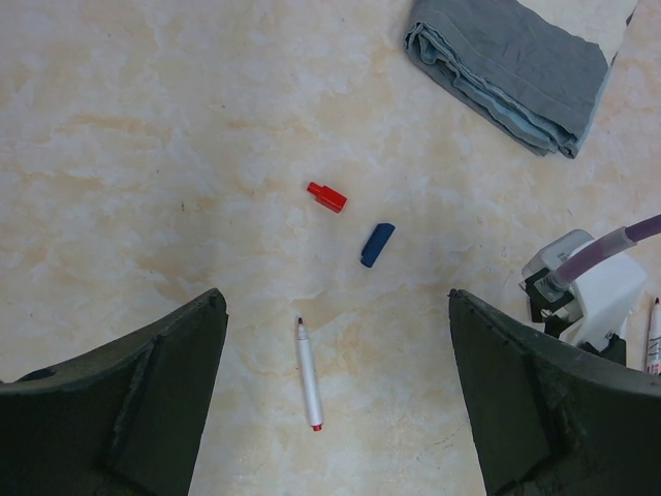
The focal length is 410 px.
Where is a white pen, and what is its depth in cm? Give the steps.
Pixel: (313, 403)
Opposite edges: (300, 317), (317, 429)
Size in pixels = √((317 - 300)² + (429 - 317)²) = 113 px
Physical size ≈ 8.8 cm
Depth = focal length × physical size / size in pixels = 410 × 8.8 / 113 = 31.9 cm
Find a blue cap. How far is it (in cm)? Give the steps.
Pixel: (382, 233)
Opposite edges: (363, 263), (388, 223)
Size in pixels = √((388 - 363)² + (263 - 223)²) = 47 px
Physical size ≈ 4.1 cm
Depth = focal length × physical size / size in pixels = 410 × 4.1 / 47 = 35.8 cm
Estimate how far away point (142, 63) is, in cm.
32.6
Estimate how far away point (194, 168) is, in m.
0.324
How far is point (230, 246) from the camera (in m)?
0.323
